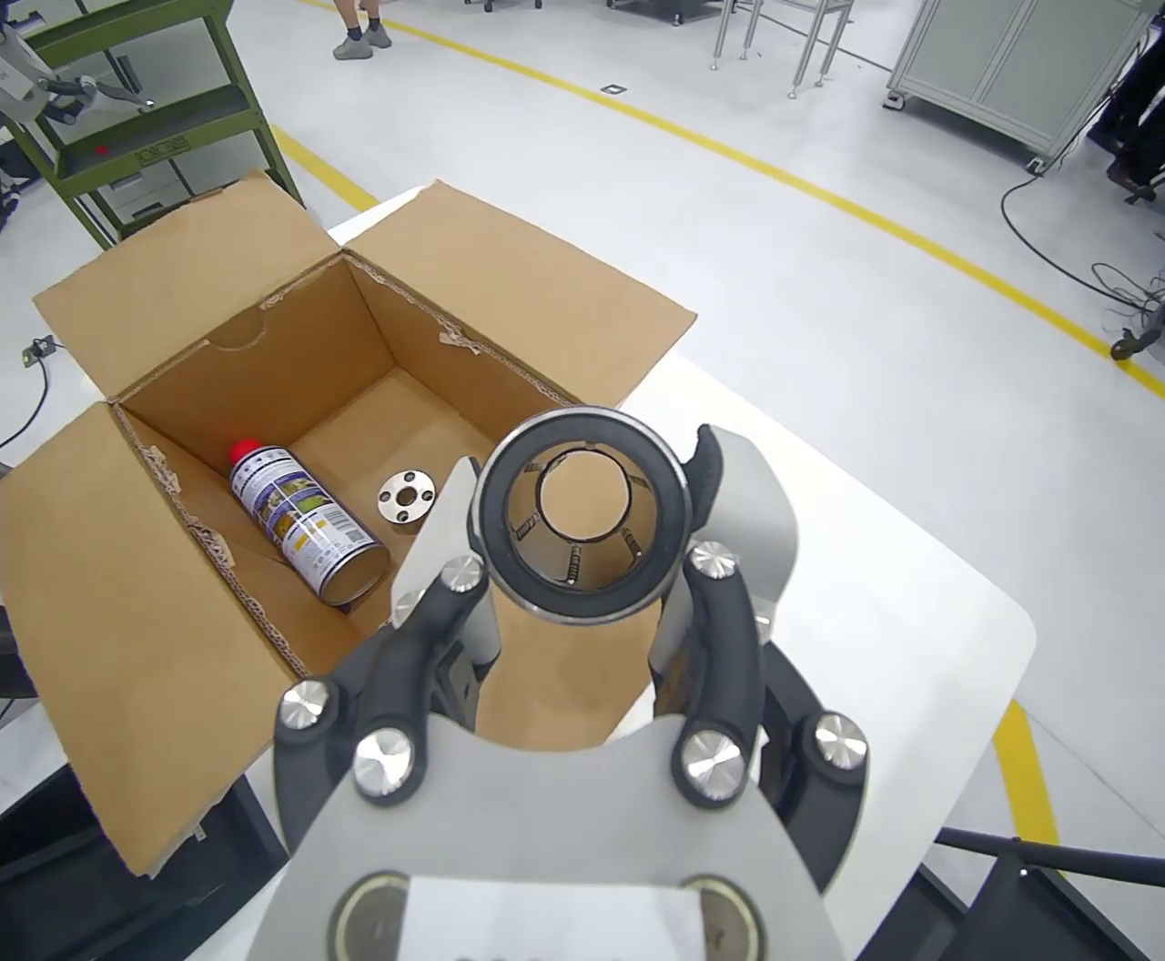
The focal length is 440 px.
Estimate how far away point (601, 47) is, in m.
2.671
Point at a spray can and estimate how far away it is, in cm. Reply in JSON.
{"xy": [300, 522], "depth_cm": 36.1}
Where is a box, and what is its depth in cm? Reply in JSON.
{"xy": [184, 584], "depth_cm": 24.7}
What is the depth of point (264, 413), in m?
0.423
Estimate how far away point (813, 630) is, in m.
0.375
